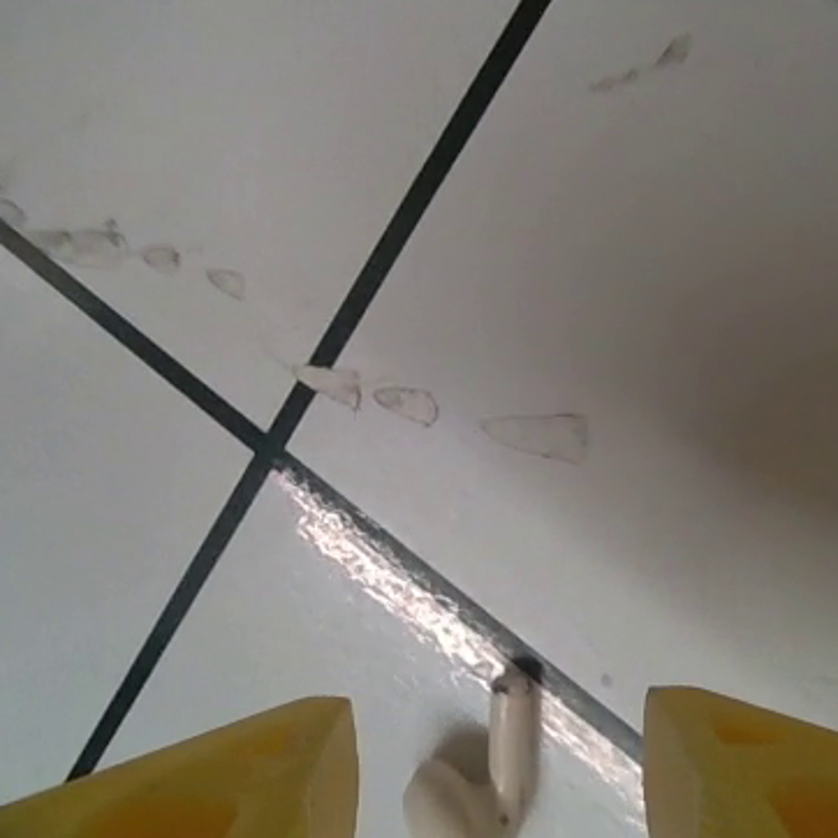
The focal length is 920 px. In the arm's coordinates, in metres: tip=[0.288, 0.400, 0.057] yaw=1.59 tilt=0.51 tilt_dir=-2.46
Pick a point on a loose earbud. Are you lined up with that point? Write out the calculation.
Loose earbud: pixel (459, 816)
Where the gripper would land: (589, 618)
Error right in the image ≈ -0.020 m
Error up in the image ≈ -0.031 m
Image right, in the arm's axes = (cos(yaw), sin(yaw)) = (cos(1.59), sin(1.59)) = (-0.019, 1.000)
Image up, in the arm's axes = (-sin(yaw), cos(yaw)) = (-1.000, -0.019)
Move = error right × image right + error up × image up = -0.020 × (-0.019, 1.000) + (-0.031) × (-1.000, -0.019) = (0.031, -0.019) m
New position = tip + move = (0.288, 0.400) + (0.031, -0.019) = (0.319, 0.381) m
Distance to move = √(0.031² + (-0.019)²) = 0.036 m
Lined up (within 0.02 m)? 0.036 ≥ 0.02, so no
